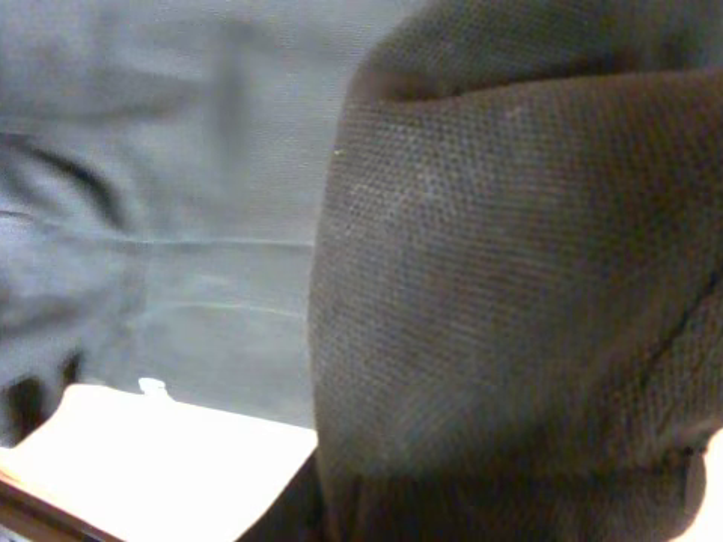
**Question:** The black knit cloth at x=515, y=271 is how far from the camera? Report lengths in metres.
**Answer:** 0.065

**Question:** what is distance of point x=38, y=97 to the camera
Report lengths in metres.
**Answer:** 0.214

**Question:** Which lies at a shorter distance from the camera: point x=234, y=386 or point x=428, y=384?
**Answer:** point x=428, y=384

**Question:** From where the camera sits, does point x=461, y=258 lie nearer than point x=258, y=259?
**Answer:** yep

